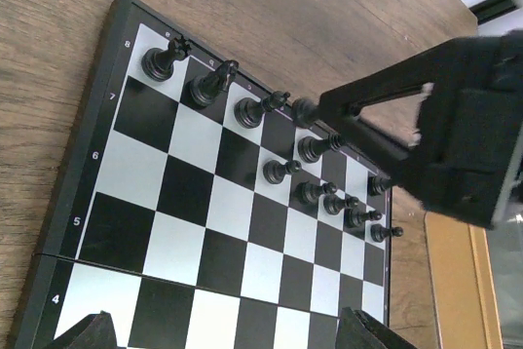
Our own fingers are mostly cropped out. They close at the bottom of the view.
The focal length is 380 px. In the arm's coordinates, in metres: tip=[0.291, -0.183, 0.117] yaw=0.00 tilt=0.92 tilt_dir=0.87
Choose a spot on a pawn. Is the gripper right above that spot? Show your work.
Pawn: pixel (274, 172)
Where the gripper would land: (77, 310)
Offset right in the picture ≈ 0.109 m
Offset up in the picture ≈ 0.080 m
Picture right, in the arm's axes = (cos(yaw), sin(yaw)) = (cos(0.00), sin(0.00)) = (1.000, 0.000)
Picture up, in the arm's axes = (-sin(yaw), cos(yaw)) = (0.000, 1.000)
Move = offset right × picture right + offset up × picture up = 0.109 × (1.000, 0.000) + 0.080 × (0.000, 1.000) = (0.109, 0.080) m
New position = tip + move = (0.291, -0.183) + (0.109, 0.080) = (0.400, -0.103) m
Length of the move = √(0.109² + 0.080²) = 0.135 m
Lined up (within 0.02 m)? 0.135 ≥ 0.02, so no
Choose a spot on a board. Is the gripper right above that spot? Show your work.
Board: pixel (224, 279)
Where the gripper would land: (77, 310)
Offset right in the picture ≈ 0.074 m
Offset up in the picture ≈ 0.014 m
Picture right, in the arm's axes = (cos(yaw), sin(yaw)) = (cos(0.00), sin(0.00)) = (1.000, 0.000)
Picture up, in the arm's axes = (-sin(yaw), cos(yaw)) = (0.000, 1.000)
Move = offset right × picture right + offset up × picture up = 0.074 × (1.000, 0.000) + 0.014 × (0.000, 1.000) = (0.074, 0.014) m
New position = tip + move = (0.291, -0.183) + (0.074, 0.014) = (0.365, -0.169) m
Length of the move = √(0.074² + 0.014²) = 0.075 m
Lined up (within 0.02 m)? 0.075 ≥ 0.02, so no
